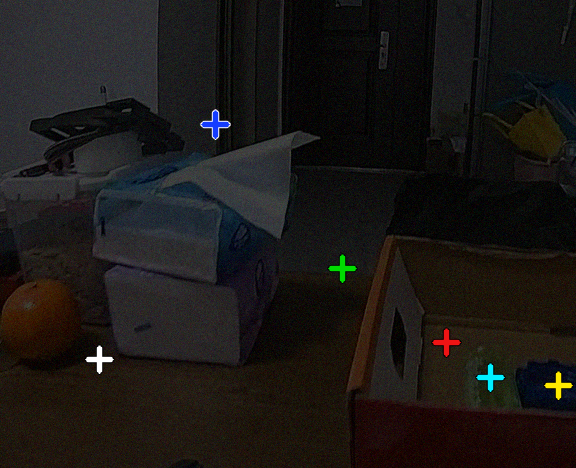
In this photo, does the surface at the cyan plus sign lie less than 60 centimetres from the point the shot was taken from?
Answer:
yes
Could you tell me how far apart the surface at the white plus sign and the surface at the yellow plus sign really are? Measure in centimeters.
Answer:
31 centimetres
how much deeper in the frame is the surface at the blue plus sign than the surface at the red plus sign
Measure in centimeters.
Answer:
305 centimetres
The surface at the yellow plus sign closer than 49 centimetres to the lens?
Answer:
yes
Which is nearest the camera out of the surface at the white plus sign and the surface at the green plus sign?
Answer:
the surface at the white plus sign
